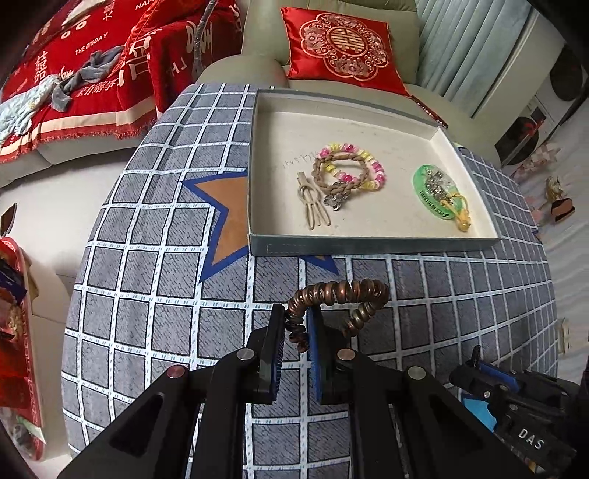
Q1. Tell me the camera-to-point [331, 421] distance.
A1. 13.1 centimeters

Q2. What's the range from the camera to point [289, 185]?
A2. 20.4 centimeters

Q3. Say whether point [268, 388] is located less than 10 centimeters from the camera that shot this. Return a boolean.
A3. true

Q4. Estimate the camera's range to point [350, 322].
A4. 12.1 centimeters

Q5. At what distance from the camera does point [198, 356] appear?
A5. 13.8 centimeters

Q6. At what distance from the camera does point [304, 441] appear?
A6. 12.2 centimeters

